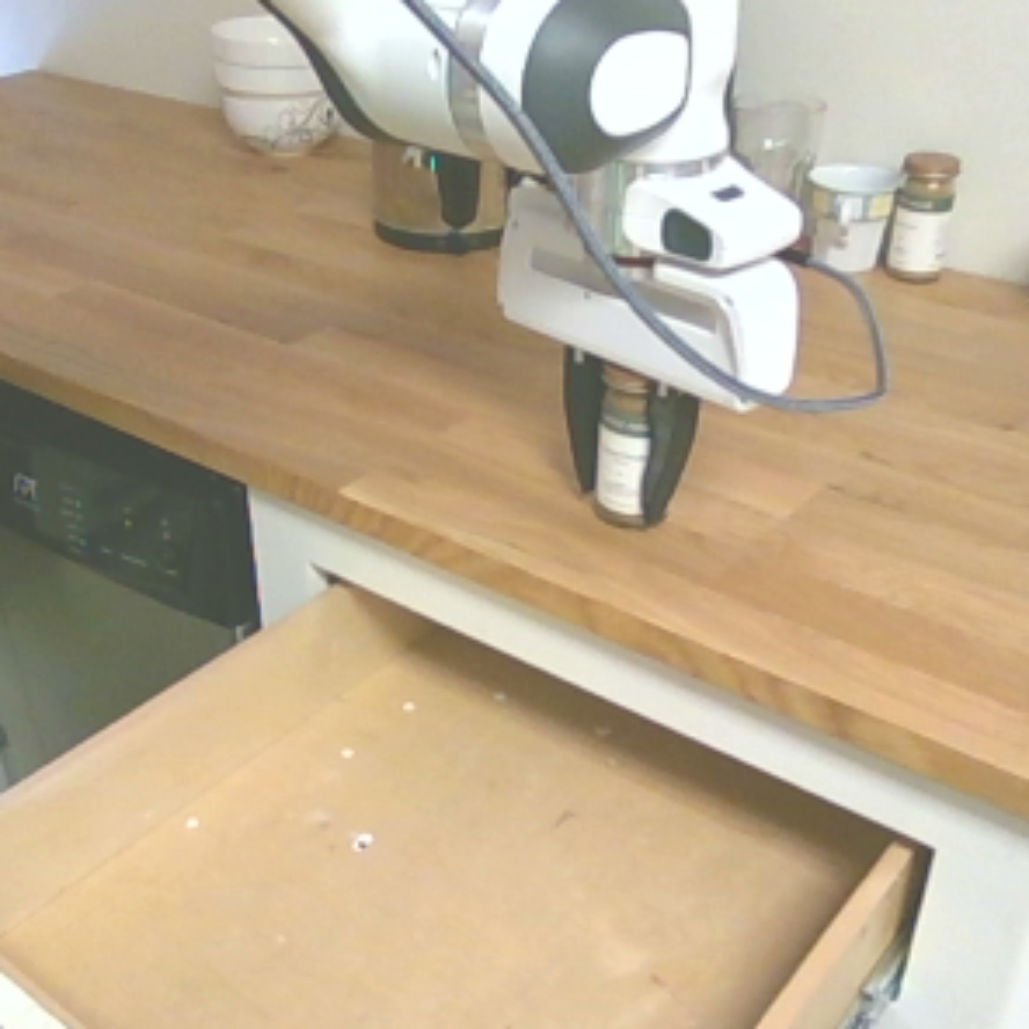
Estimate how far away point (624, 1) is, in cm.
60.2
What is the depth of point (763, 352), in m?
0.700
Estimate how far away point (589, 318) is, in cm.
78.3
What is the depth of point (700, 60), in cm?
66.8
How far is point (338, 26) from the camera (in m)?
0.650
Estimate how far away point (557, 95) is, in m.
0.600
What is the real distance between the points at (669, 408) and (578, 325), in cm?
7.4
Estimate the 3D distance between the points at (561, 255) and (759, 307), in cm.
14.1
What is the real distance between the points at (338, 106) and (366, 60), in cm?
3.9
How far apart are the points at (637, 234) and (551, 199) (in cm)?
10.4
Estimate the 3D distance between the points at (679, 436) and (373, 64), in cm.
27.3
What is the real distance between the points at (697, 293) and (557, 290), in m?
0.103
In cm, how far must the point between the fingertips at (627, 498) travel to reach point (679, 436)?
6.8
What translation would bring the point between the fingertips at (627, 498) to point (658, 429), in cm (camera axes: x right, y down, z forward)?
1.0, -3.8, -5.7
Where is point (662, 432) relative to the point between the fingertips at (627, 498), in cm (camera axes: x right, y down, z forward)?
1.2, -3.6, -5.8
